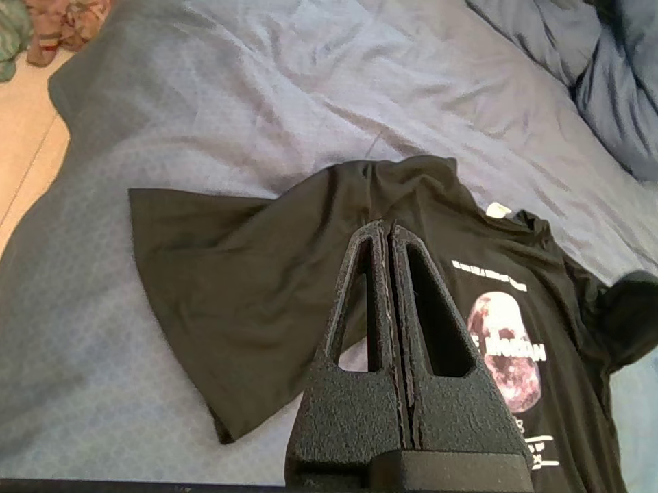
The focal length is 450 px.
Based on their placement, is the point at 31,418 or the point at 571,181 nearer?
the point at 31,418

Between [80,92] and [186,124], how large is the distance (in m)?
0.137

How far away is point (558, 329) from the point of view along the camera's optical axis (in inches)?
22.81

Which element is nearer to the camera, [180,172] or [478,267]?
[180,172]

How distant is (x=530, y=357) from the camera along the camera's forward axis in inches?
20.45

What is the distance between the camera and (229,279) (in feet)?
1.081

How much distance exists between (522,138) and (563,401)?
0.420 metres

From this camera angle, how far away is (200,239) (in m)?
0.329

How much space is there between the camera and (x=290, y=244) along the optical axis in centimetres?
36.8

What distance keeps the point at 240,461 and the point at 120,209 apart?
19.4 cm

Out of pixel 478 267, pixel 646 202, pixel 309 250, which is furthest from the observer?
pixel 646 202

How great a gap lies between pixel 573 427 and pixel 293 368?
0.392m

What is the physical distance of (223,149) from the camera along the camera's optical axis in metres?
0.369

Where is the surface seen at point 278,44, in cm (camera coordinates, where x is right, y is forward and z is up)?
(-5.0, 45.1, 20.3)

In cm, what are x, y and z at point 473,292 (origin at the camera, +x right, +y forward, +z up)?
(16.6, 50.2, -5.3)

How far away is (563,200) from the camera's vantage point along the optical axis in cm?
73.8

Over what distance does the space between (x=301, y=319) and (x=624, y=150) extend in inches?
36.21

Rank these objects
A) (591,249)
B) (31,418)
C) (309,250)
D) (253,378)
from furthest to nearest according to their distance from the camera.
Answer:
1. (591,249)
2. (309,250)
3. (253,378)
4. (31,418)

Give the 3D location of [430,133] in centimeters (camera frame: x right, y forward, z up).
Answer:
(12.9, 56.7, 14.5)

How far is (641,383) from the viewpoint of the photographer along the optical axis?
704mm

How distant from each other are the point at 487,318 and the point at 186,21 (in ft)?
1.418

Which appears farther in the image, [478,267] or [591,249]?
[591,249]

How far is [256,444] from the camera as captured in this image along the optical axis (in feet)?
1.014
